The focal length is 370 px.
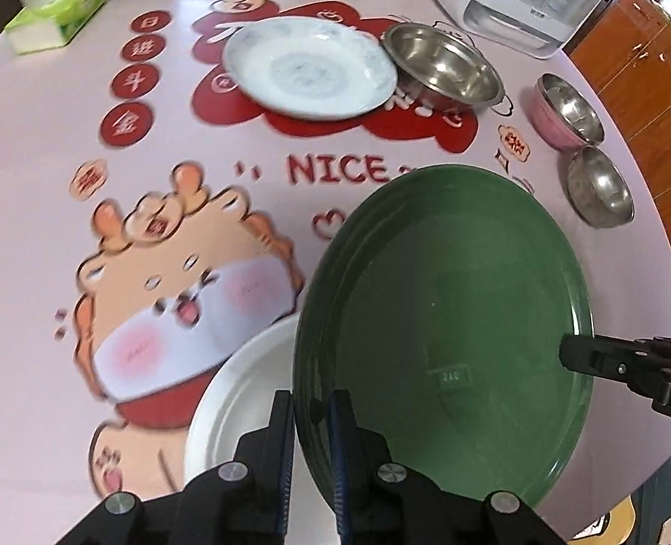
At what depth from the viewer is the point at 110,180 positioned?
0.865 ft

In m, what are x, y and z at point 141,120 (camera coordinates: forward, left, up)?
(0.292, 0.178, 0.150)

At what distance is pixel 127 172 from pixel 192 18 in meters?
0.265

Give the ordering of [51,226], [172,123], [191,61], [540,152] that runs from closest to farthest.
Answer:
[51,226] < [172,123] < [191,61] < [540,152]

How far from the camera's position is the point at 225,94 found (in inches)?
12.71

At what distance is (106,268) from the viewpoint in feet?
0.783

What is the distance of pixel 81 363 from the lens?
210 mm

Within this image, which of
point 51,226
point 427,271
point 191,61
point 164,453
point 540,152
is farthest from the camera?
point 540,152

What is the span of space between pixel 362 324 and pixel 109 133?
0.302m

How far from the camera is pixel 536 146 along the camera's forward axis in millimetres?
421

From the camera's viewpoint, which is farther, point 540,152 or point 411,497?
point 540,152

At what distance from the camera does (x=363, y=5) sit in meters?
0.455

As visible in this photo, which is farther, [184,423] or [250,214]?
[250,214]

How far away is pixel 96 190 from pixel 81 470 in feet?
0.738

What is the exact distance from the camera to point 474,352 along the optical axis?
163 mm

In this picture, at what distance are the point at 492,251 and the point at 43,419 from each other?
0.311m

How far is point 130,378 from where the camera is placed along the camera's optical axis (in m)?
0.217

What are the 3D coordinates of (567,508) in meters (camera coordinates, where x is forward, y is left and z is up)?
(0.261, -0.247, -0.230)

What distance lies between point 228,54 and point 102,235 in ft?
0.705

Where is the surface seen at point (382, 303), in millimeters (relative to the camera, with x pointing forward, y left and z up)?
(148, -19, -12)

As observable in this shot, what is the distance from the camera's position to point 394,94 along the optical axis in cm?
37.8

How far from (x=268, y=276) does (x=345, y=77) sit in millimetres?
244

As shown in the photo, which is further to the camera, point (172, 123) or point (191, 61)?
point (191, 61)
